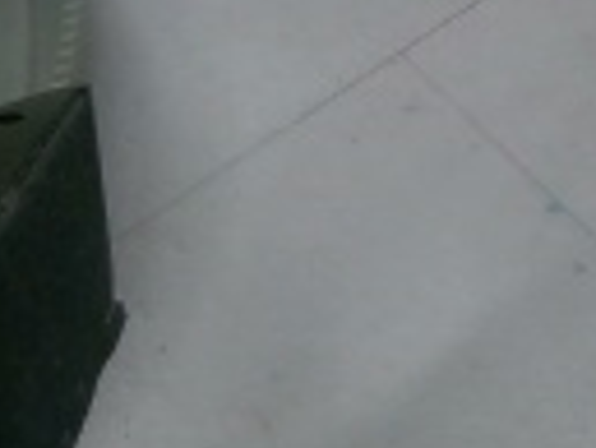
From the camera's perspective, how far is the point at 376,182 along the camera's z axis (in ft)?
0.567

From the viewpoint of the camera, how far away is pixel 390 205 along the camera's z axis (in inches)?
6.71

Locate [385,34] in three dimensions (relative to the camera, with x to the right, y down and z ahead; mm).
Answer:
(17, -36, 189)

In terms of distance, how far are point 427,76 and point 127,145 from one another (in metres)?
0.056

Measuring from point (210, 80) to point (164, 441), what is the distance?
0.227ft

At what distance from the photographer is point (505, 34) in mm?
186

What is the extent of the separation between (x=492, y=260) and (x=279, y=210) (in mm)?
37

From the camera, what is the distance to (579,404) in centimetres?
14.9

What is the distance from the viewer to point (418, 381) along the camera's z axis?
15.4 cm

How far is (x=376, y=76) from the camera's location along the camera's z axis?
0.185 m

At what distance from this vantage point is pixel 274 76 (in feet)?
0.614

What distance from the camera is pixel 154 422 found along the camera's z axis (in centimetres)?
15.5

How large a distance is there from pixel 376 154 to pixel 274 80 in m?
0.025

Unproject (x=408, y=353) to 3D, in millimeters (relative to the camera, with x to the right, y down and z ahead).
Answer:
(18, 20, 156)

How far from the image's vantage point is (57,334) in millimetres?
98

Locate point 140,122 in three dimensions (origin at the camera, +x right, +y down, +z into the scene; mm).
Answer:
(-28, -18, 185)
